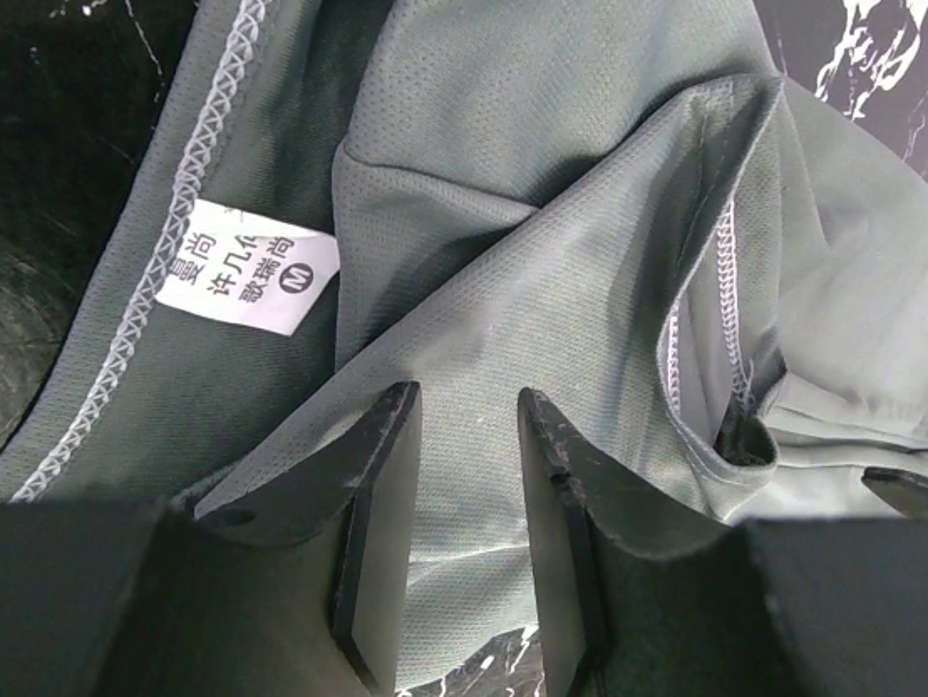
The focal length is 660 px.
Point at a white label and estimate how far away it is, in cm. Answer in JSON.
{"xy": [247, 268], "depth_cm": 12.4}
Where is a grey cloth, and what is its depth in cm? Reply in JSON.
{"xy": [593, 208], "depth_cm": 15.0}
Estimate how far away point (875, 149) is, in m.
0.22
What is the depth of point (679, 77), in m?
0.15
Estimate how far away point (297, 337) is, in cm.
13.9
